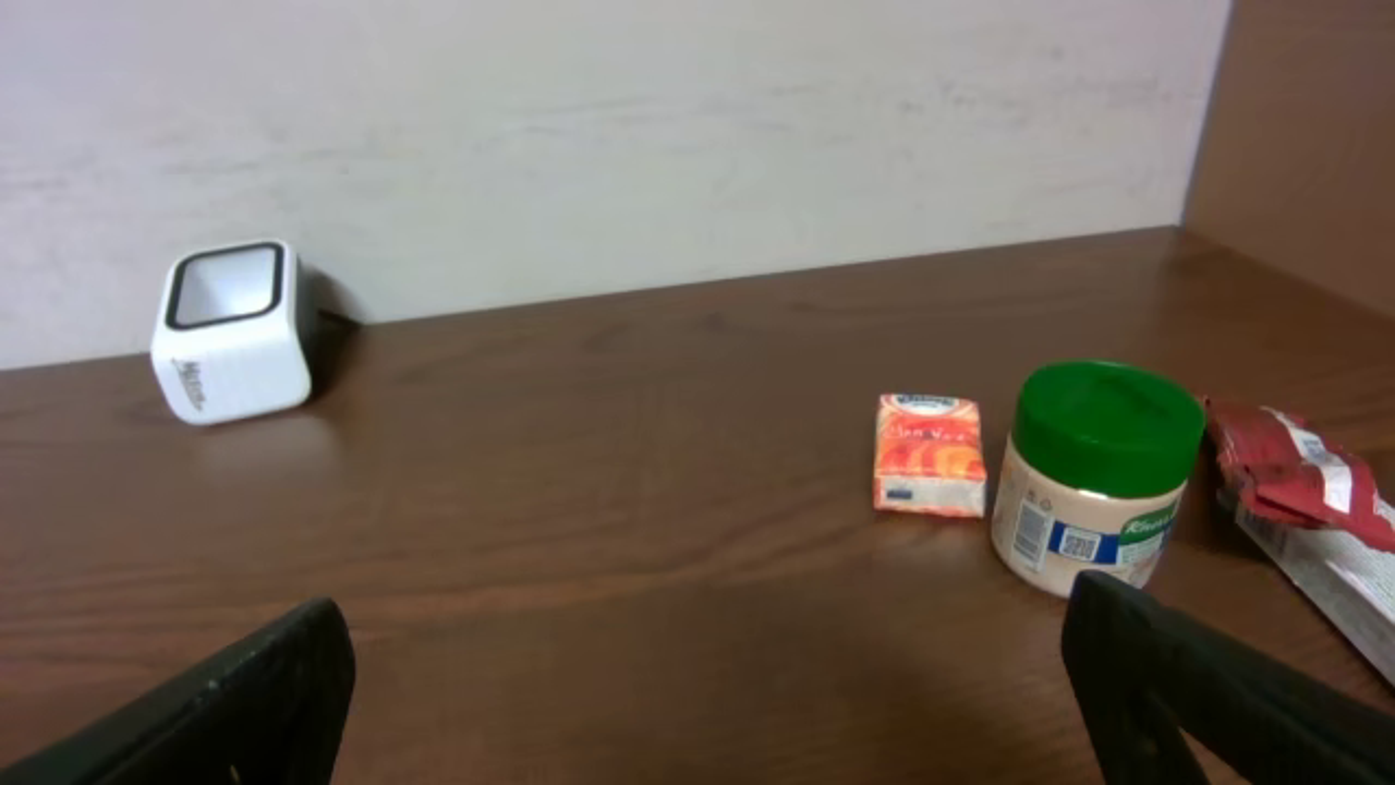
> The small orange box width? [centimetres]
I'd put it at 5.3cm.
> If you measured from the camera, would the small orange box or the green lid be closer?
the green lid
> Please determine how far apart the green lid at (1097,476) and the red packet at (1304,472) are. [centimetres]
About 8.6cm.
